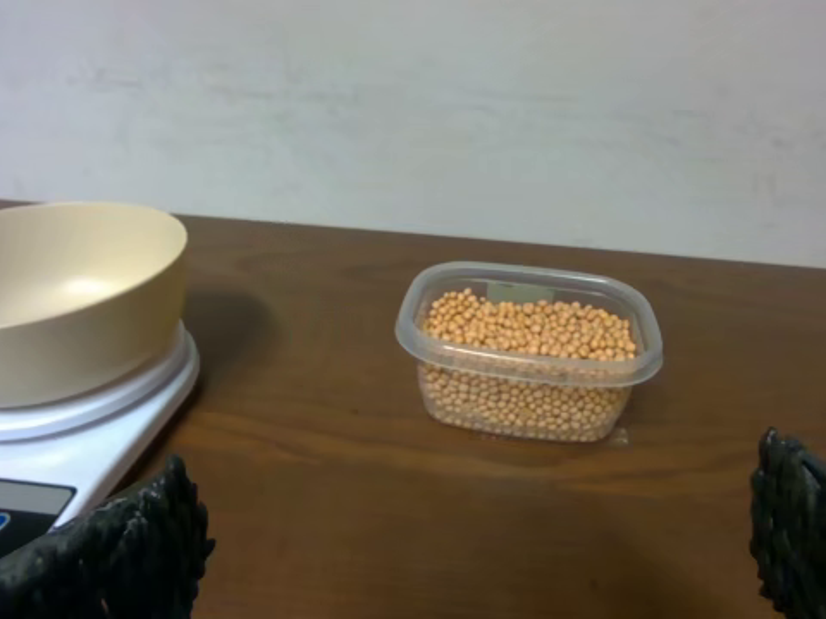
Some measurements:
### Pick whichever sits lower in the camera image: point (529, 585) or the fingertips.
point (529, 585)

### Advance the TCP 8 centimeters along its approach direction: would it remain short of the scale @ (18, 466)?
yes

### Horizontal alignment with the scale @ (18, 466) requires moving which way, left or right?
left

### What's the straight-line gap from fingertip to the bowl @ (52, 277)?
0.407 meters

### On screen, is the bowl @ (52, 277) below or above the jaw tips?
above

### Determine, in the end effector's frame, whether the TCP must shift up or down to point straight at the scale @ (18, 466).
down

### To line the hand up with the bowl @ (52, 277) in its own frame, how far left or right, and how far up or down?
left: 0.285 meters and down: 0.069 meters

